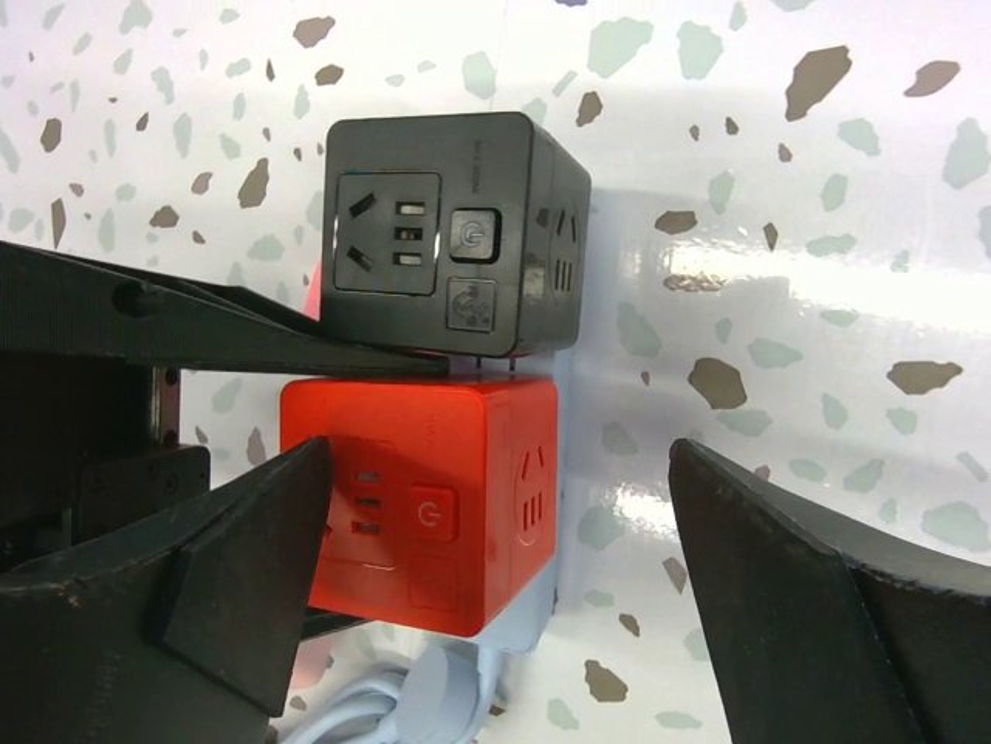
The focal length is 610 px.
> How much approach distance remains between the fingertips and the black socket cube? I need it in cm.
4.3 cm.
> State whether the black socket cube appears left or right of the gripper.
Left.
